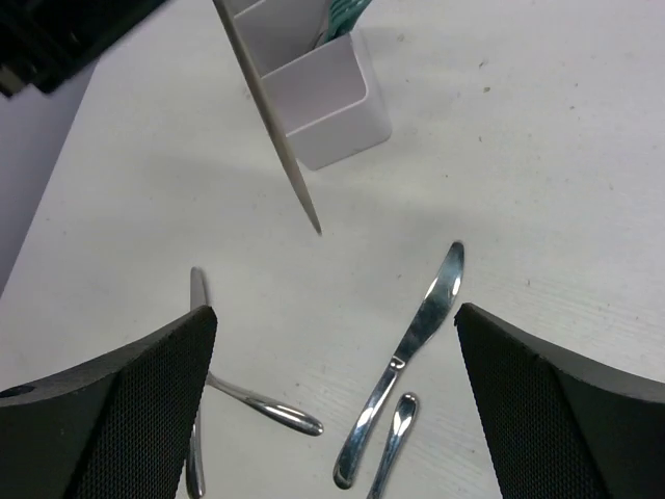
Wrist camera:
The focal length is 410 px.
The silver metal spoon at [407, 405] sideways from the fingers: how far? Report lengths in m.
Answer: 0.055 metres to the right, more or less.
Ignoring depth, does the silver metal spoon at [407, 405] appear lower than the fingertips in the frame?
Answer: Yes.
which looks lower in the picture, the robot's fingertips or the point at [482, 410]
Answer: The point at [482, 410] is lower in the picture.
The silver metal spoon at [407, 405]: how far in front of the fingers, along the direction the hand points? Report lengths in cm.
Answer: Approx. 3.5 centimetres.
